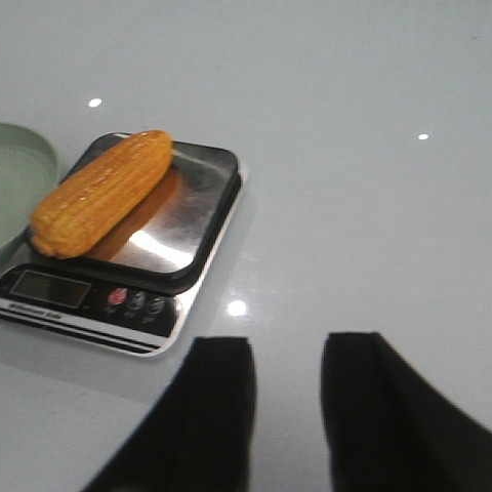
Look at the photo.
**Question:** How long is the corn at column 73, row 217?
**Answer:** 131 mm

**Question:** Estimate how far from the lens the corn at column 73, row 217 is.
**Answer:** 341 mm

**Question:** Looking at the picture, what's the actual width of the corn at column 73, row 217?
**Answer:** 44 mm

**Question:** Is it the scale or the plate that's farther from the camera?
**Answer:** the plate

